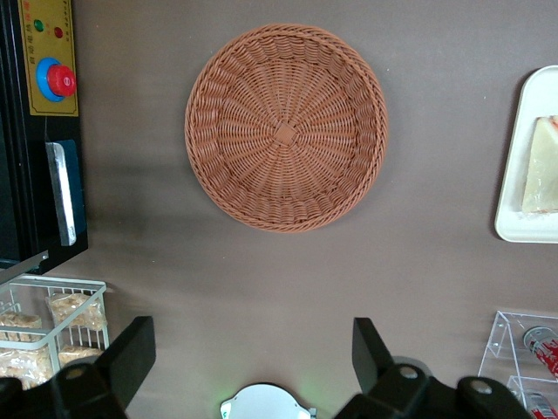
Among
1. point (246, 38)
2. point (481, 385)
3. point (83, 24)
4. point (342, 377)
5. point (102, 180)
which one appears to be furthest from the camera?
point (342, 377)

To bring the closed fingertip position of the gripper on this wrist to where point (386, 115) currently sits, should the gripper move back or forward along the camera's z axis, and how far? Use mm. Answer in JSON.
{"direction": "forward", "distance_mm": 301}

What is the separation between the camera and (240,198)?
0.549 m

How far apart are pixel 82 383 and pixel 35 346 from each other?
513 mm

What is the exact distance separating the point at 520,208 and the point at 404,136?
0.222 metres

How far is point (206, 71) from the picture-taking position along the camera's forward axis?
477mm

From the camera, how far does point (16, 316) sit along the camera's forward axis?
588 millimetres

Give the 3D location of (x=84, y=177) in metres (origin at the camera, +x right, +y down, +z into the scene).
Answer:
(-0.349, -0.064, 0.595)

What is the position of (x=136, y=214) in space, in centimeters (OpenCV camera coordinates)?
(-26.1, 0.0, 60.8)

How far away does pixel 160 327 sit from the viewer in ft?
2.227

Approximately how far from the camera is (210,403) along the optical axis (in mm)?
726

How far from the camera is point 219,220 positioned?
1.960 feet

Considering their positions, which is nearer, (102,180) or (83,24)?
(83,24)

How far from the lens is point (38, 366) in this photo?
20.35 inches

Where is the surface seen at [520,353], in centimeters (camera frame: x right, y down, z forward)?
(43.8, 25.5, 61.8)

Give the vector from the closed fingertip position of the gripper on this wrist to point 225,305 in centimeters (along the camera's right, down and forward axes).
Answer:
(-9.6, 12.4, 48.6)

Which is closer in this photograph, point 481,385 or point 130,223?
point 481,385

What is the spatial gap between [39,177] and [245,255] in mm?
333

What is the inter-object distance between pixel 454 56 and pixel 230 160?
367mm

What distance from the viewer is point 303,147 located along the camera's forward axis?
1.741 ft

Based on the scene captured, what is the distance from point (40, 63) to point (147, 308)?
17.66 inches

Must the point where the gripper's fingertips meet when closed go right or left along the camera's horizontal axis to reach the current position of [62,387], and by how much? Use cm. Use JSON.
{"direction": "left", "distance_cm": 5.2}

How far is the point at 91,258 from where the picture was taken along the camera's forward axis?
0.644 m

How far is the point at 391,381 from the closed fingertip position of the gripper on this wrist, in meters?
0.078

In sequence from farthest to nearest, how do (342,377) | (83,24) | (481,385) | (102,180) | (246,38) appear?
(342,377), (102,180), (83,24), (246,38), (481,385)

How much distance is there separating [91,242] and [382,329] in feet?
1.871

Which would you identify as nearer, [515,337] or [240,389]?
[515,337]
